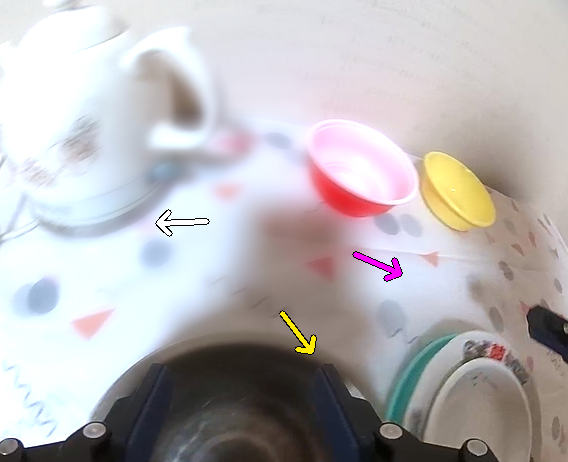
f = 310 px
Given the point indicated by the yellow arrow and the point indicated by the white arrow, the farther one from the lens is the point indicated by the white arrow.
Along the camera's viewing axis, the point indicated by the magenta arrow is 27.9cm out.
